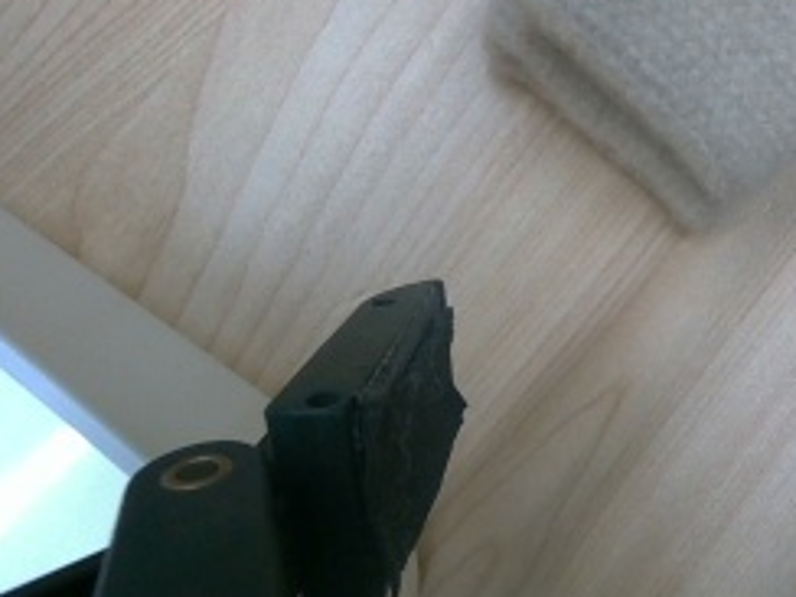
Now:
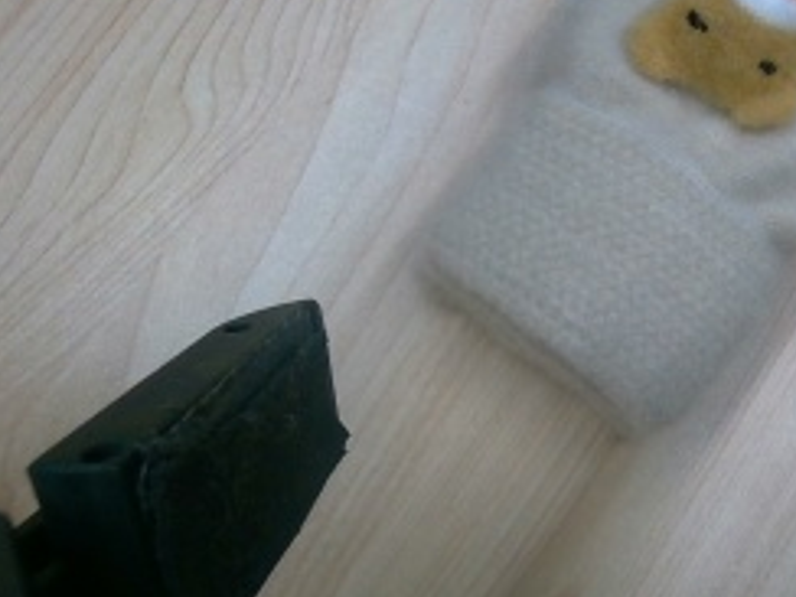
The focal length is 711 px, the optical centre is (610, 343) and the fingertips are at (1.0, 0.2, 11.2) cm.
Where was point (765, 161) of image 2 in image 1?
out of view
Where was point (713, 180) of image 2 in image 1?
out of view
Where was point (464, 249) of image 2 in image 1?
out of view
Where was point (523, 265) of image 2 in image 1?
[602, 6]
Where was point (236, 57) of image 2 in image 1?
out of view
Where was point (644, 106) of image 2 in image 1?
out of view
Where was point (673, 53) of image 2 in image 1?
out of view
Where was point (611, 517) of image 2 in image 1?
[668, 314]
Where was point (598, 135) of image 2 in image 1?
out of view
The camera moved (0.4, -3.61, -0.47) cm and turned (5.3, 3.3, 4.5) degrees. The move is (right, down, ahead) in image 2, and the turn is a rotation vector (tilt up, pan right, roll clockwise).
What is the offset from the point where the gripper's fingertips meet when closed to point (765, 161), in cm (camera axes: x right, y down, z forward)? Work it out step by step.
In image 1: out of view, so can't triangulate
Estimated depth ≈ 15.8 cm
Right of the camera = (x − centre x) × depth / focal length = (765 − 610) × 15.8 / 711 = 3.4 cm
Down from the camera = (y − centre y) × depth / focal length = (161 − 343) × 15.8 / 711 = -4.0 cm
From the fingertips = (right, down, depth) − fingertips = (3.4, -4.0, 15.8) − (1.0, 0.2, 11.2) = (2.4, -4.2, 4.6) cm
If I closed now, would that point be between the fingertips? no
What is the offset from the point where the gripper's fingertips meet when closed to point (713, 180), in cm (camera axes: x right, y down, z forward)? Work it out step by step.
In image 1: out of view, so can't triangulate
Estimated depth ≈ 15.6 cm
Right of the camera = (x − centre x) × depth / focal length = (713 − 610) × 15.6 / 711 = 2.3 cm
Down from the camera = (y − centre y) × depth / focal length = (180 − 343) × 15.6 / 711 = -3.6 cm
From the fingertips = (right, down, depth) − fingertips = (2.3, -3.6, 15.6) − (1.0, 0.2, 11.2) = (1.3, -3.8, 4.4) cm
If I closed now, would that point be between the fingertips? no
